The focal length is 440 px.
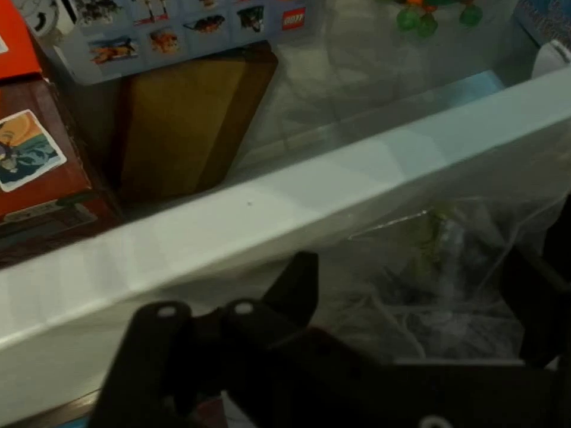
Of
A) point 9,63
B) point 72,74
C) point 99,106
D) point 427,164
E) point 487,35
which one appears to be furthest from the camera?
point 487,35

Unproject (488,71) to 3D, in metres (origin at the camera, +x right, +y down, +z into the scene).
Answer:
(0.316, -0.223, 0.655)

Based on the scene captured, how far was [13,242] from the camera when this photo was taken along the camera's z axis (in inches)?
12.96

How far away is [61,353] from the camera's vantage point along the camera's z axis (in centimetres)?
13.4

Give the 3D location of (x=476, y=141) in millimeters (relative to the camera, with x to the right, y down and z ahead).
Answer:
(66, -25, 145)

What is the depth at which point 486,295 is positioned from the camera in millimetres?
177

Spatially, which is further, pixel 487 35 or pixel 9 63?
pixel 487 35

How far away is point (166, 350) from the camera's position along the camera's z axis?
0.320ft

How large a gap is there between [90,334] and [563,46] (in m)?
0.20

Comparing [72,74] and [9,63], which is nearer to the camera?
[9,63]

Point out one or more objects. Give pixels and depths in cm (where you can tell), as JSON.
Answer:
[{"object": "clear plastic bag", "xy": [452, 261]}, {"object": "brown box", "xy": [191, 118], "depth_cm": 45.6}, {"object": "LEGO box", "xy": [191, 35], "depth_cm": 33.4}]

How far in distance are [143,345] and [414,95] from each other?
0.61m

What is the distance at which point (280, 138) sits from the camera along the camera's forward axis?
0.60 m

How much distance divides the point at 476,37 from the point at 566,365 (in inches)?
22.57

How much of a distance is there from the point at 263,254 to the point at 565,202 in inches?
9.69

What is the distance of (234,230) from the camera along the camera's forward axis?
12.8cm

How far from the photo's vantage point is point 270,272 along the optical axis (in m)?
0.15

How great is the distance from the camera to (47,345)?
4.89 inches
